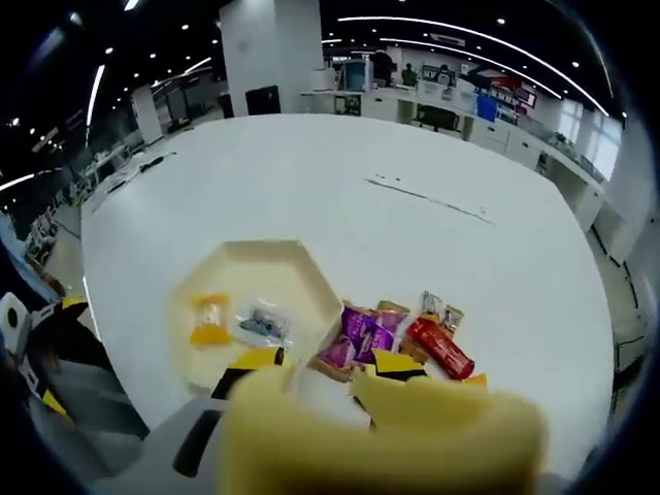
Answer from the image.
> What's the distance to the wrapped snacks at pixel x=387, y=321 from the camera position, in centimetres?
21.6 centimetres.
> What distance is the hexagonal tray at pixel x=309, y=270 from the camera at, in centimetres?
26.3 centimetres.
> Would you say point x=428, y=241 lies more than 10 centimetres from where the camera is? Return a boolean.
True
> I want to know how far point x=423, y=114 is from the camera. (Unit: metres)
2.381 metres.
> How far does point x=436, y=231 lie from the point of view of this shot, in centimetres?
33.2 centimetres.
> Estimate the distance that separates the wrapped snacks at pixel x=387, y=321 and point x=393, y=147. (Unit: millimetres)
564 millimetres.
